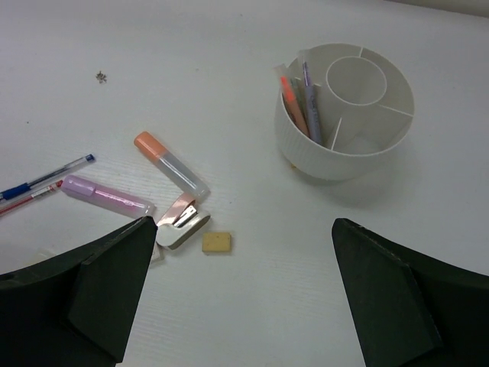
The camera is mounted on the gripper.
[request] Suppose the tan eraser is rotated so it points at the pink marker at pixel 105,196. Does it then point right or left in the camera's view? Format: JSON
[reply] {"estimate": "left"}
[request] Relative to the gripper in the camera image, which side does the orange-capped marker at pixel 170,164 occupy, left or right? Format: JSON
[reply] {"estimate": "left"}
[request] In a y-up frame laid over the photo, is the y component of the offset vector from the orange-capped marker at pixel 170,164 toward the tan eraser negative or positive? Format: JSON
[reply] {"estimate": "negative"}
[request] Which would be the incorrect pick if the instruction was 'take the one on the left in this view', the pink marker at pixel 105,196 or the tan eraser? Format: JSON
[reply] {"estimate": "the tan eraser"}
[request] Is the orange-capped marker at pixel 170,164 neither right of the centre nor in the exact middle of the photo? Format: JSON
[reply] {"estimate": "yes"}
